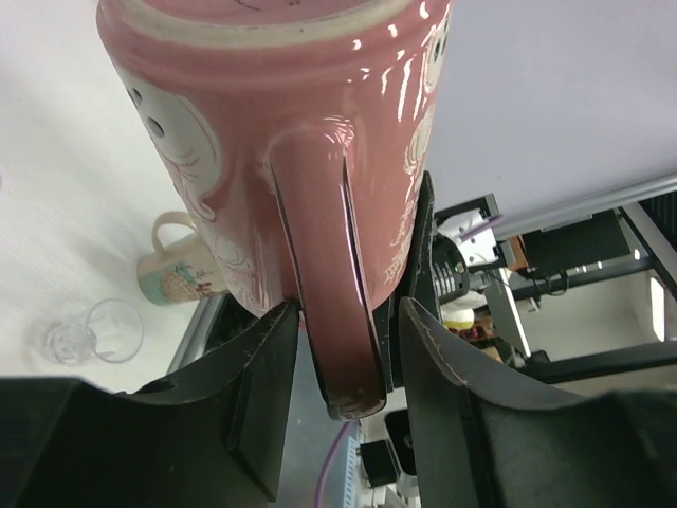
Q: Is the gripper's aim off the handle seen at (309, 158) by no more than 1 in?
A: No.
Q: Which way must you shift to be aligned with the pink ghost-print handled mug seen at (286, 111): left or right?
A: Left.
